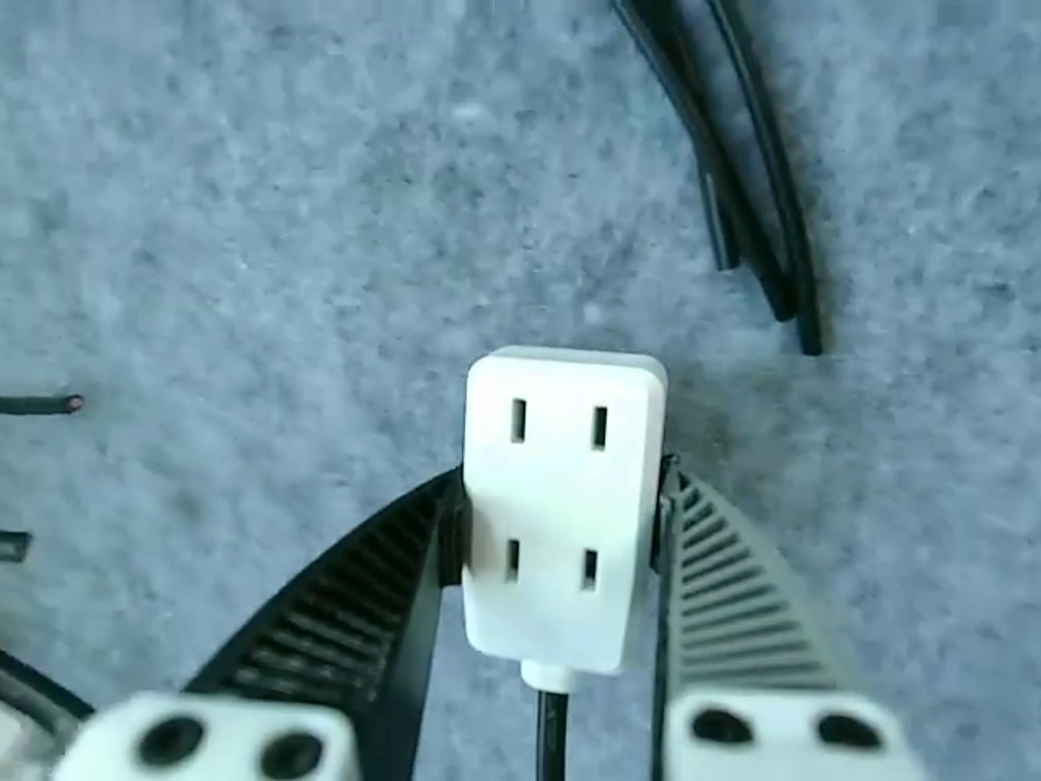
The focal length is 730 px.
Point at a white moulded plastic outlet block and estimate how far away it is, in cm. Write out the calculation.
Location: (565, 423)
Endpoints: (545, 689), (569, 350)
Size in pixels = √((569 - 545)² + (689 - 350)²) = 340 px
True size ≈ 6.0 cm
Depth = focal length · true size / size in pixels = 730 · 6.0 / 340 = 12.9 cm
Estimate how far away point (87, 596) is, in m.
0.191
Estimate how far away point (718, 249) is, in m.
0.121
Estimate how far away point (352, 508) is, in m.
0.161
